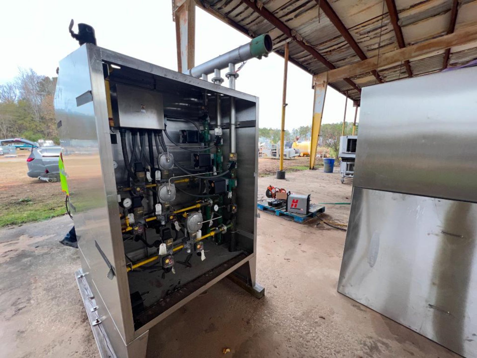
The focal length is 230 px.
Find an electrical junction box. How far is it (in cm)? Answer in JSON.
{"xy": [137, 108], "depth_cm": 186.2}
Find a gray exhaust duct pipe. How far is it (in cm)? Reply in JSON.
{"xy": [234, 56], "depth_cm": 209.4}
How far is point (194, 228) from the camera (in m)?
2.183
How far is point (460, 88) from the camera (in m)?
1.742
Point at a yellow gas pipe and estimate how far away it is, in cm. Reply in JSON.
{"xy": [175, 248], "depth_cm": 202.4}
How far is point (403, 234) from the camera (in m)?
2.086
